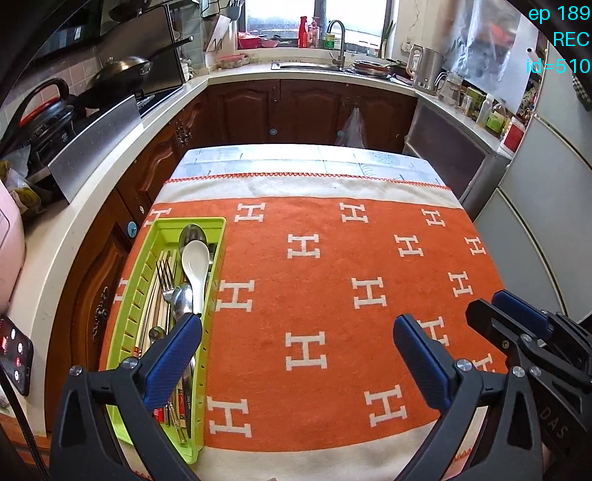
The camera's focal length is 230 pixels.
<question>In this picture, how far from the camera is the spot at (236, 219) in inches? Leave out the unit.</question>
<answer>14.1</answer>
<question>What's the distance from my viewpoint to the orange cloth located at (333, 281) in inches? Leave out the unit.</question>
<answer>11.7</answer>
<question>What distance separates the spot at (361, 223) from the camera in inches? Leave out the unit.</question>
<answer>14.3</answer>
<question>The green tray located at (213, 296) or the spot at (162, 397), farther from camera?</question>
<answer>green tray located at (213, 296)</answer>
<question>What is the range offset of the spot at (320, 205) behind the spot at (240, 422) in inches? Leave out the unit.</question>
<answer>7.7</answer>
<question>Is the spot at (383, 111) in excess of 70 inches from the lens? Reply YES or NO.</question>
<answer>NO</answer>
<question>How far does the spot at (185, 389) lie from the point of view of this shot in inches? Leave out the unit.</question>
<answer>7.8</answer>
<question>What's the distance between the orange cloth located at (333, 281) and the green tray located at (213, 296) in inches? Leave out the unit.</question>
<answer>6.1</answer>
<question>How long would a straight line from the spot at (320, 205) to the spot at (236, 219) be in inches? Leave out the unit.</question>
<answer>5.6</answer>
